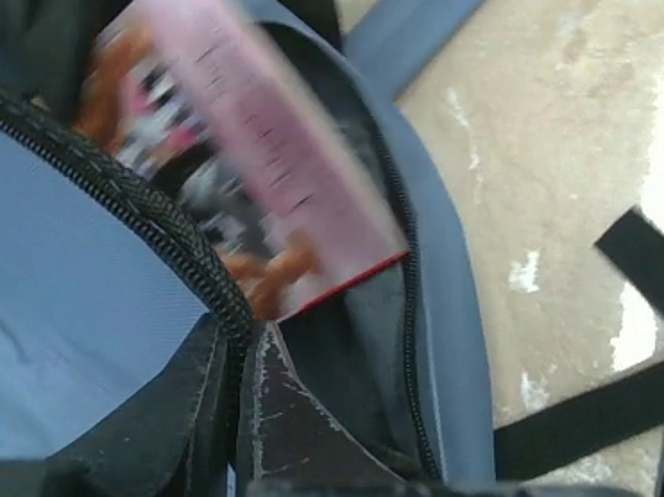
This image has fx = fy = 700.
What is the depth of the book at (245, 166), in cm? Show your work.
Physical size ≈ 12.9 cm
Edge pixels: (124, 12), (343, 289)
Size in pixels = sqrt((343 - 124)^2 + (289 - 12)^2) = 353 px
Distance = focal length * physical size / size in pixels = 700 * 12.9 / 353 = 25.6 cm
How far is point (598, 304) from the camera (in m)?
0.33
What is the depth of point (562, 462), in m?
0.31
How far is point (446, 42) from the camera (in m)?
0.37
